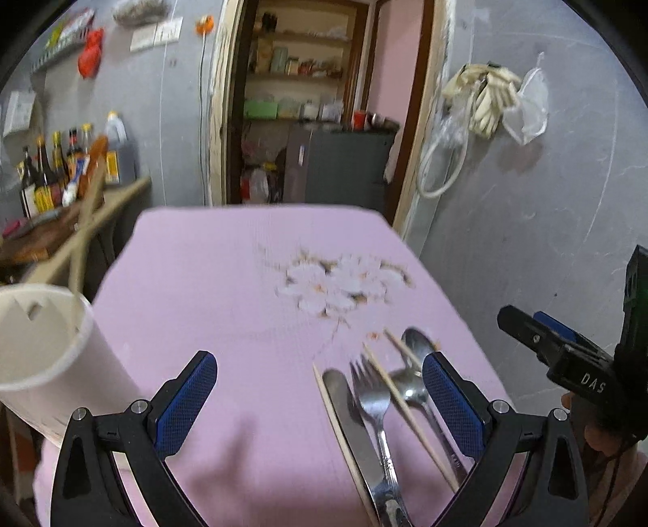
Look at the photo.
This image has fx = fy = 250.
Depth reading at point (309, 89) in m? Maybe 1.578 m.
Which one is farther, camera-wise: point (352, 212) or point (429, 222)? Point (429, 222) is the more distant one.
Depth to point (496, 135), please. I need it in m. Close to 0.537 m.
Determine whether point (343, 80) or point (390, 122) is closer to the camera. Pretty sure it's point (390, 122).
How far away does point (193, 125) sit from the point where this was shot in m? Close to 0.569 m.
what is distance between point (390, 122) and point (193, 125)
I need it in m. Best guess: 0.975 m.
